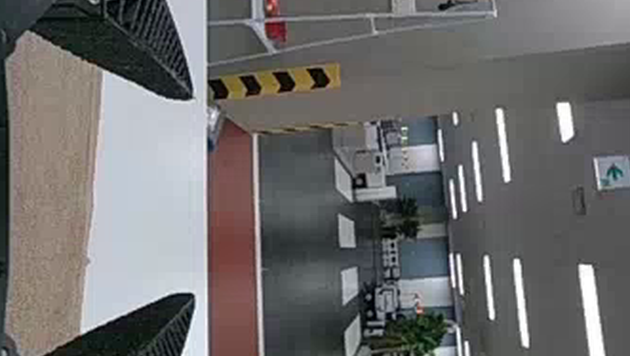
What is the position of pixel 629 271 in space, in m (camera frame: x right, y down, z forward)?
(2.311, 0.685, 2.793)

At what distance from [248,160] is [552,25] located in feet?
7.058

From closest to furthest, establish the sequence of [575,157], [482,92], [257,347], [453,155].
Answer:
[482,92]
[257,347]
[575,157]
[453,155]

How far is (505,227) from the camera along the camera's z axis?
6.487m

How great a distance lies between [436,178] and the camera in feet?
32.981

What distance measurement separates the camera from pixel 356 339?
7504mm

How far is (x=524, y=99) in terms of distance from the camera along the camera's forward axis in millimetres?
2562

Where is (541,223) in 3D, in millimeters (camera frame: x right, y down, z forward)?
(2732, 549, 4722)

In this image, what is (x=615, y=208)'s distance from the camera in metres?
2.933

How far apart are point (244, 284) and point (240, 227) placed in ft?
1.318

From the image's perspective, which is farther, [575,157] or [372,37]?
[575,157]

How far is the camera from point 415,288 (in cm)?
963.0

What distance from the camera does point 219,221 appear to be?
8.647 ft

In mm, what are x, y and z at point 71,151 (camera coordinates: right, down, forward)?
(-196, -21, 353)

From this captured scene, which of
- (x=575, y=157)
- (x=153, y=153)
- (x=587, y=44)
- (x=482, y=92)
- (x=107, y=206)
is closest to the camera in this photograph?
(x=107, y=206)

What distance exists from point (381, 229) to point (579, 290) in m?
6.350

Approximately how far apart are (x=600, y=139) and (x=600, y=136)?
1.21 inches

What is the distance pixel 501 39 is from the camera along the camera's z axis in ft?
6.640

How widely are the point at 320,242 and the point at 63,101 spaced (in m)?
5.161

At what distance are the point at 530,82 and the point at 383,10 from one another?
94.5cm

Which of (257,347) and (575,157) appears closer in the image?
(257,347)

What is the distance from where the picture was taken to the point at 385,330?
868.1 centimetres

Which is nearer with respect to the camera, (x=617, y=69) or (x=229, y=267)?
(x=617, y=69)
